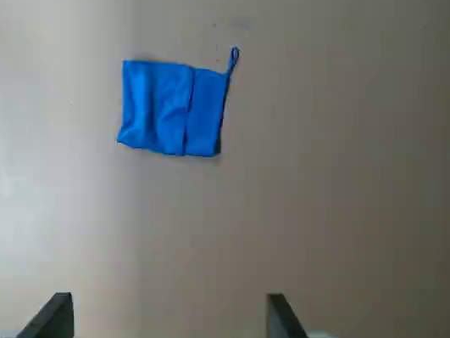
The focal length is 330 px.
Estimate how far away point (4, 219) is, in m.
0.605
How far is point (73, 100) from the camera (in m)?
0.564
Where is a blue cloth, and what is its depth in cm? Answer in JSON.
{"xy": [173, 101], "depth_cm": 55.2}
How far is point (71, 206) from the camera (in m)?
0.596
